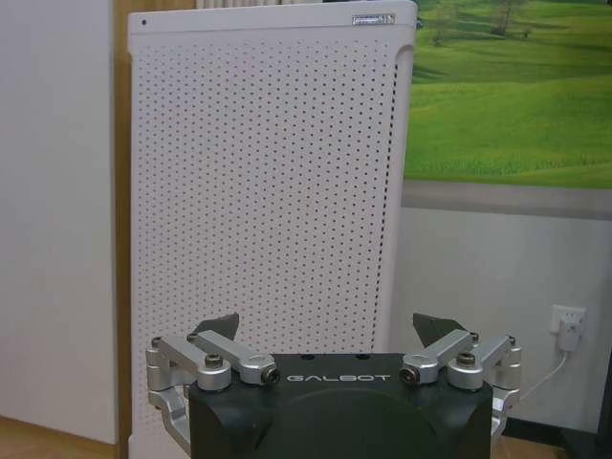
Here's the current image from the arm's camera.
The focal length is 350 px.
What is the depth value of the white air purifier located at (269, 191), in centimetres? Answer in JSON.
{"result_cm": 57.3}

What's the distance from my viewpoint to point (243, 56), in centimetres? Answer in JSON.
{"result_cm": 56.8}

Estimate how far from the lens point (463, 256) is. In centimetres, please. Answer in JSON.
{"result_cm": 92.0}

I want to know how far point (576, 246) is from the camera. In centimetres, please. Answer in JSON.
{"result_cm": 84.7}

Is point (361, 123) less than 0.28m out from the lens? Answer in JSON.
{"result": false}

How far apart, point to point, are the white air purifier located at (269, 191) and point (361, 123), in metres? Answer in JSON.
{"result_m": 0.181}

